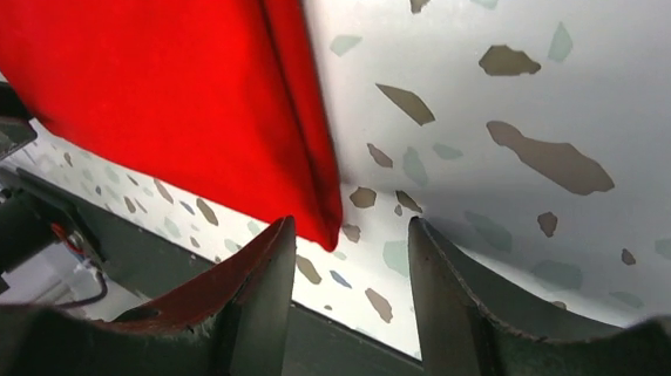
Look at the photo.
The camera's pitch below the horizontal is 34°.
